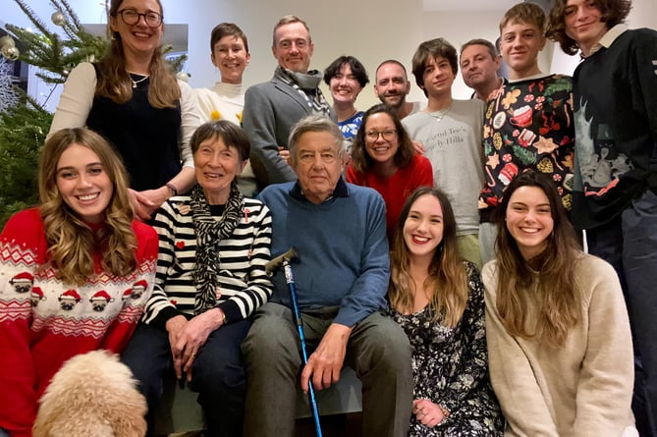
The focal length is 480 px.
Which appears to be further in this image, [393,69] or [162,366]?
[393,69]

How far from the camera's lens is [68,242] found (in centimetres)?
161

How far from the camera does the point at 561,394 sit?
1.81 metres

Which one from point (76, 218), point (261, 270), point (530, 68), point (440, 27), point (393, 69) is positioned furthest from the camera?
point (440, 27)

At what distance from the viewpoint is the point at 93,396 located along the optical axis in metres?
1.23

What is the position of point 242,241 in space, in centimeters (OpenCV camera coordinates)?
(-36, 10, 201)

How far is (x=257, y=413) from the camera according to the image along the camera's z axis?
164cm

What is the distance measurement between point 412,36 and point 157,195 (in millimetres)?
3623

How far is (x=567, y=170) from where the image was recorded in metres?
2.29

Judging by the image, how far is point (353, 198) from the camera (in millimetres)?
2193

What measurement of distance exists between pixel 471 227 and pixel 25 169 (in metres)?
2.39

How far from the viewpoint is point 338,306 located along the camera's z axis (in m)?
2.06

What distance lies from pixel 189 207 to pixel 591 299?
164 centimetres

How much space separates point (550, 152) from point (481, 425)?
4.28ft

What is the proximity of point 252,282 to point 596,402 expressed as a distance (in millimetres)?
1356

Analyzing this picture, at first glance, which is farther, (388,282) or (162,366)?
(388,282)

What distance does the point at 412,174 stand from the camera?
2469 millimetres

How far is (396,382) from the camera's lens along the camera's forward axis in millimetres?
1699

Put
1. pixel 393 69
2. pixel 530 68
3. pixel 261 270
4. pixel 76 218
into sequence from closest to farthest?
pixel 76 218 → pixel 261 270 → pixel 530 68 → pixel 393 69

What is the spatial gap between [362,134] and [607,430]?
169 centimetres

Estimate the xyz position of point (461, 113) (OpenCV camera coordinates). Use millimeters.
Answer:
(750, -594, 2701)

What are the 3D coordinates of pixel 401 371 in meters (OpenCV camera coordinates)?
(0.26, 0.55, 1.71)

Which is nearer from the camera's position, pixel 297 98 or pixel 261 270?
pixel 261 270
